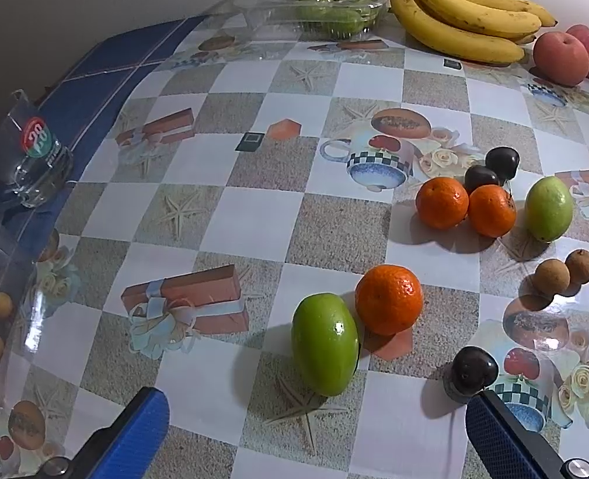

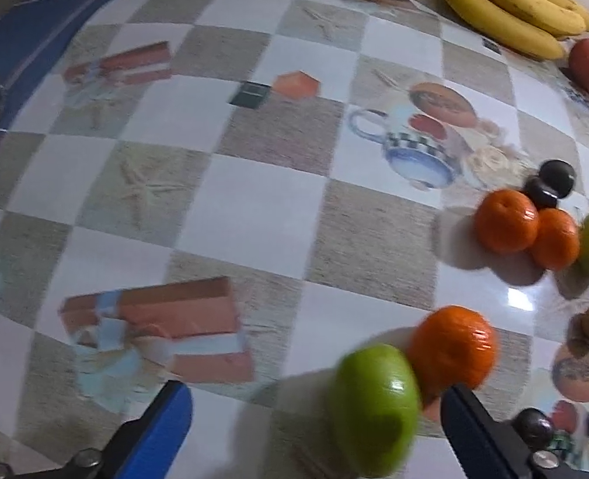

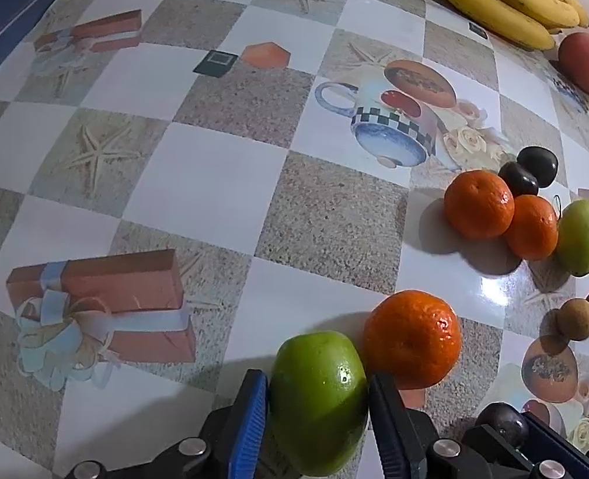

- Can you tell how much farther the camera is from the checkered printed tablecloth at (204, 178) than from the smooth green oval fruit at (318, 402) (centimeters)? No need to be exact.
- Roughly 6 centimetres farther from the camera.
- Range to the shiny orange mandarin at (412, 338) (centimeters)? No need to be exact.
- Looks like 12 centimetres.
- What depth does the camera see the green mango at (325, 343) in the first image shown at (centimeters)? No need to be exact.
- The green mango at (325, 343) in the first image shown sits about 18 centimetres away.
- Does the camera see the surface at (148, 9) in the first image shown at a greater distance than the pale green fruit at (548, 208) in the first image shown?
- yes
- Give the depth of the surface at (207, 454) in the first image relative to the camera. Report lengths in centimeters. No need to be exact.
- About 18 centimetres.
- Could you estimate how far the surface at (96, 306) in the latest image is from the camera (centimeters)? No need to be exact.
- I'd estimate 14 centimetres.
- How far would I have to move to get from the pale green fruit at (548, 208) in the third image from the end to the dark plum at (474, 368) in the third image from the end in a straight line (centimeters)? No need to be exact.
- approx 12 centimetres
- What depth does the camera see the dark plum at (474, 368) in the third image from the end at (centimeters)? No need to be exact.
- The depth is 17 centimetres.
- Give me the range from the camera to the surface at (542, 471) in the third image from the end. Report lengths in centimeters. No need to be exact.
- I'd estimate 5 centimetres.
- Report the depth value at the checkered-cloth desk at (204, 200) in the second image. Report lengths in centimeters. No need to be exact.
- Around 18 centimetres.
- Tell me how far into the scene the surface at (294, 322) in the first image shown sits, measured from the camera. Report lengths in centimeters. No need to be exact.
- 19 centimetres from the camera.
